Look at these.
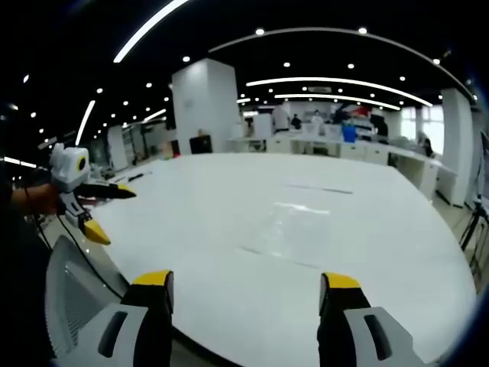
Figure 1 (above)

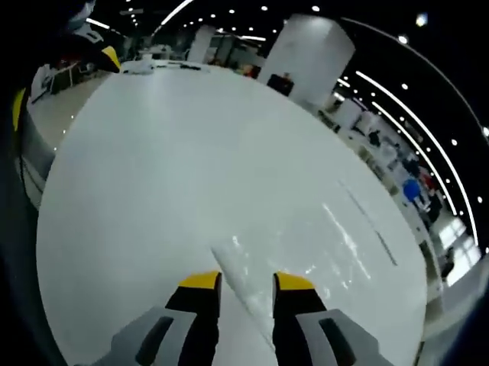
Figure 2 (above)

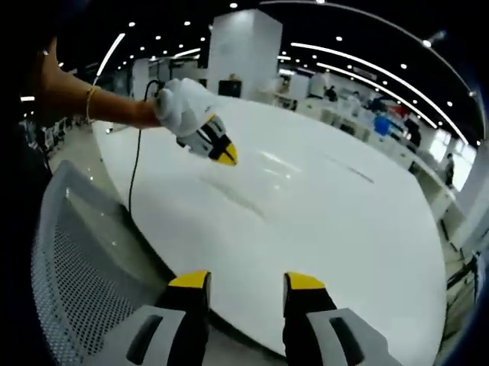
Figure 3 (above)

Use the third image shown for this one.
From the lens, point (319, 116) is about one hundred ninety-one centimetres away.
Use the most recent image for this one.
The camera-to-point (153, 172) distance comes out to thirty-five centimetres.
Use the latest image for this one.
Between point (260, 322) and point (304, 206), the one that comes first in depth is point (260, 322).
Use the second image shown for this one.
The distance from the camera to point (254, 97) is sixty-four centimetres.
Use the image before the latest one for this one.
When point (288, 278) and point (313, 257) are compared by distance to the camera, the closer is point (288, 278).
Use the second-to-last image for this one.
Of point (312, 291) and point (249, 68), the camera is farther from point (249, 68).
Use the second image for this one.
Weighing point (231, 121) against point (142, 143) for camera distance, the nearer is point (142, 143).
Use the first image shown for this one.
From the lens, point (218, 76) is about two hundred thirty-eight centimetres away.
